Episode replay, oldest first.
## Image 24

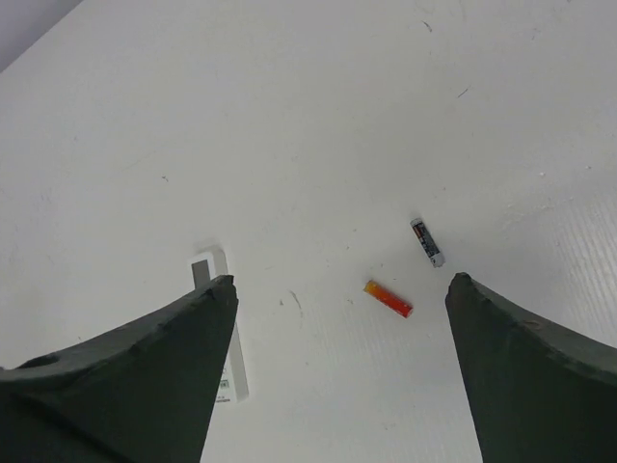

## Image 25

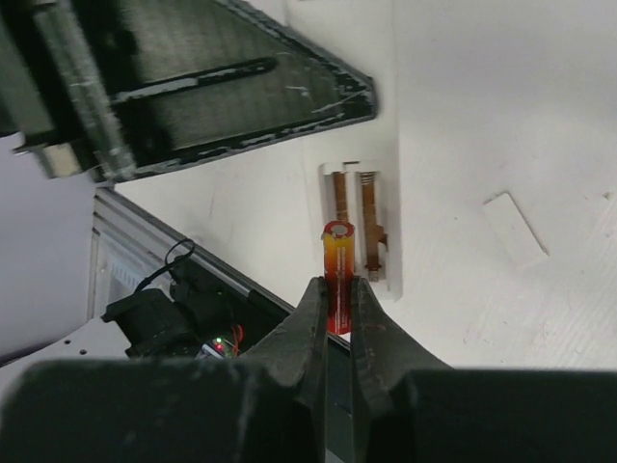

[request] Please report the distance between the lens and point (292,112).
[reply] 0.139 m.
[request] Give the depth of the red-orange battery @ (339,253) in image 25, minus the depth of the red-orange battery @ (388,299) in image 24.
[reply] -0.209 m.
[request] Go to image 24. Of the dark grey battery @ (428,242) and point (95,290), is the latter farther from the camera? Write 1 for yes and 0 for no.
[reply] 1
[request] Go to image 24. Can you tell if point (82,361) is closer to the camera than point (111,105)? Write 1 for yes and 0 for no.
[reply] 1
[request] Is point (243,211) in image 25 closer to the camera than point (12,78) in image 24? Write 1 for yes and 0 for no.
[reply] 1
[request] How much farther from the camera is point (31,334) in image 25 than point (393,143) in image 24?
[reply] 0.385 m.
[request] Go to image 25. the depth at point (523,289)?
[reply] 0.332 m.
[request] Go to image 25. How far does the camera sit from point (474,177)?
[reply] 0.341 m.
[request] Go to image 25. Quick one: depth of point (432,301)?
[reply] 0.383 m.
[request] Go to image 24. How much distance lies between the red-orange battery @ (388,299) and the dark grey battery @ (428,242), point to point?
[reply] 0.057 m.
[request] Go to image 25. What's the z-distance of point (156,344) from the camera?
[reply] 0.455 m.
